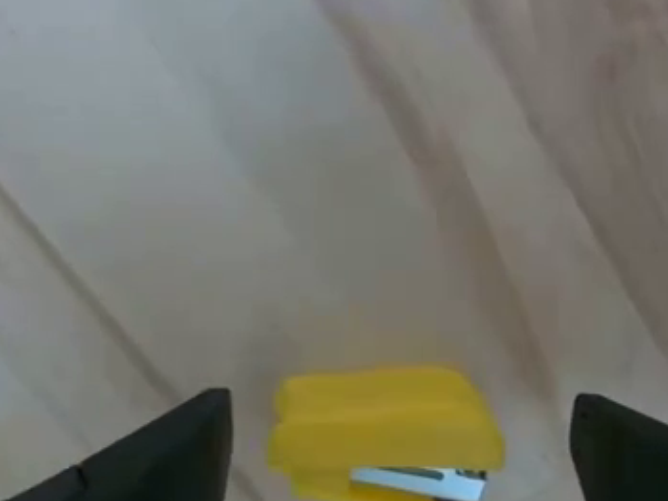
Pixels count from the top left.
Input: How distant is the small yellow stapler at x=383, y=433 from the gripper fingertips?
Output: about 14 millimeters
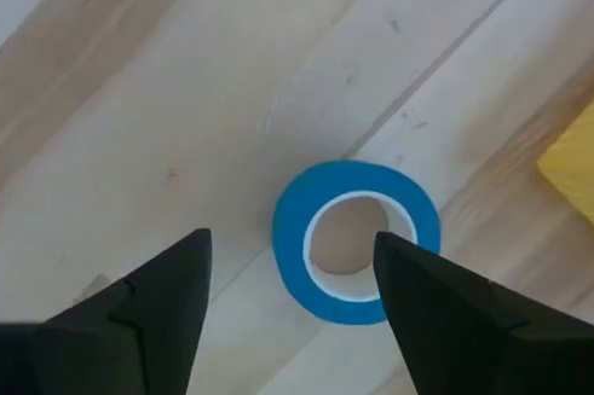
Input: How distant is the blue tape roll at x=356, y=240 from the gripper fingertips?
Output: about 64 millimeters
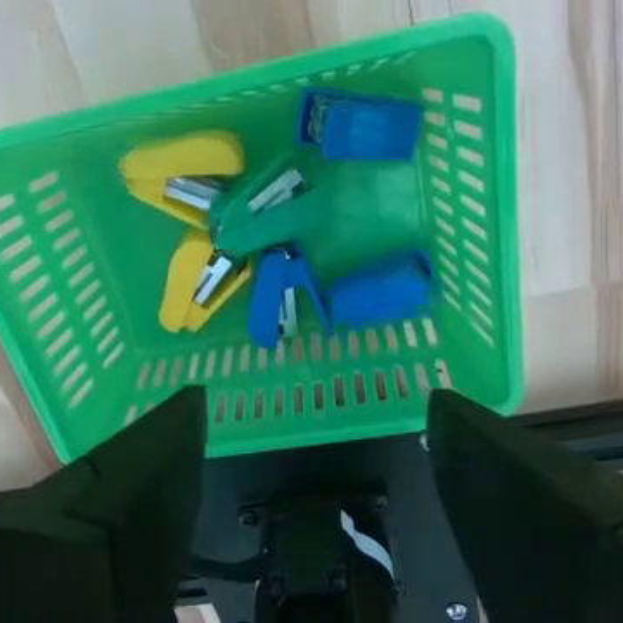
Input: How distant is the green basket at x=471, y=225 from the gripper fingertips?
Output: about 84 millimeters
